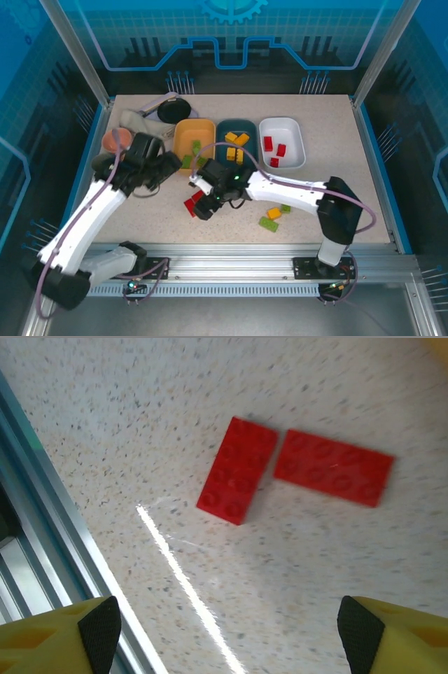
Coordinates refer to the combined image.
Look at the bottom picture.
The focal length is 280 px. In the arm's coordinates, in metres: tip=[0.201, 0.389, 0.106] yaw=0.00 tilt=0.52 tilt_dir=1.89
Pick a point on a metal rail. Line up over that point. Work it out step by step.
Metal rail: at (28, 513)
Where the gripper would land: (253, 563)
Gap right in the picture ≈ -0.189 m
Gap up in the picture ≈ 0.036 m
Picture right, in the arm's axes = (cos(yaw), sin(yaw)) = (cos(0.00), sin(0.00)) = (1.000, 0.000)
Picture up, in the arm's axes = (-sin(yaw), cos(yaw)) = (0.000, 1.000)
Move = gap right × picture right + gap up × picture up = -0.189 × (1.000, 0.000) + 0.036 × (0.000, 1.000) = (-0.189, 0.036) m
Target = tip + move = (0.201, 0.389) + (-0.189, 0.036) = (0.012, 0.425) m
Distance to move = √((-0.189)² + 0.036²) = 0.192 m
Lined up before moving (within 0.02 m)? 0.192 ≥ 0.02, so no
